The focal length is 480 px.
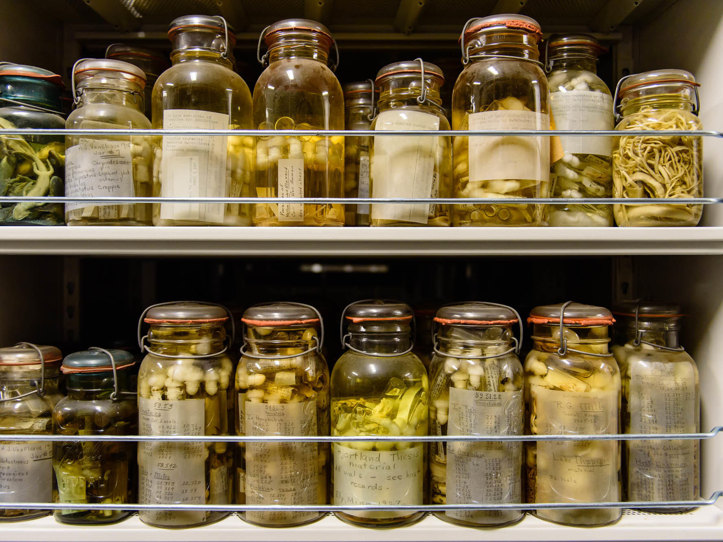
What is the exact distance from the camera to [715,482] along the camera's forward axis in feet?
2.32

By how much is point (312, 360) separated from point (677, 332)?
539mm

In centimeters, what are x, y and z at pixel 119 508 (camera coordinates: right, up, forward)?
(-31, -31, 61)

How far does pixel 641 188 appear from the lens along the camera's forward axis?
2.25 ft

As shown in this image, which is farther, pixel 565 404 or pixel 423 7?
pixel 423 7

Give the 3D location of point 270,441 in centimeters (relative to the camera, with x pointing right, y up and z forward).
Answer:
(-12, -23, 65)

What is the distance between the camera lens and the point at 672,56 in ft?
2.75

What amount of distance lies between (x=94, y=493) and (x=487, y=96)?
2.57 feet

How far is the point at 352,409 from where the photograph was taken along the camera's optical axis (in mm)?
676

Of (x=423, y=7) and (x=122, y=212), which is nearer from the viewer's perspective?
(x=122, y=212)

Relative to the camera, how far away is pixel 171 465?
65cm

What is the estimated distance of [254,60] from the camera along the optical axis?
0.96 meters

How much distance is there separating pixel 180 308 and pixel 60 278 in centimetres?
44

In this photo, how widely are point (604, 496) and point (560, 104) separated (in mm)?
564

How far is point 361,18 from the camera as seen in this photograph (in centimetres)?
93

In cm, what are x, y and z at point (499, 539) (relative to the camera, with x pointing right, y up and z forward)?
(19, -36, 65)

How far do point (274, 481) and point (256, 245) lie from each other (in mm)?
322

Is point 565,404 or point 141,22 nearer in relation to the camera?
point 565,404

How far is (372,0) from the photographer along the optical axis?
867 mm

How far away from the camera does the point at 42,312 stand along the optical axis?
883 millimetres

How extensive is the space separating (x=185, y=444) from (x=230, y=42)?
23.6 inches
